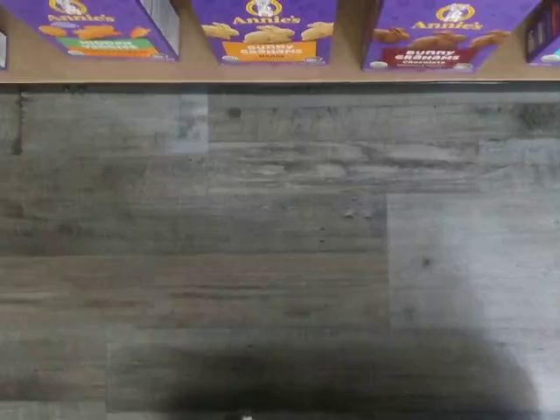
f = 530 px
Operator: Distance, the spot at (43, 113) to the spot at (265, 147)? Measure in mm. Format: JSON
Robot: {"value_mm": 315}
Operator: Estimate how far from the lens the spot at (299, 111) is. Measure in mm. Format: JSON
Robot: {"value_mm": 736}
Operator: how far between the spot at (452, 283) and the spot at (524, 335)
Measure in mm. Format: JSON
Robot: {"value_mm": 116}
Operator: Based on this photo, what's the distance between the spot at (266, 140) and the spot at (154, 180)? Measure in mm. Format: JSON
Robot: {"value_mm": 166}
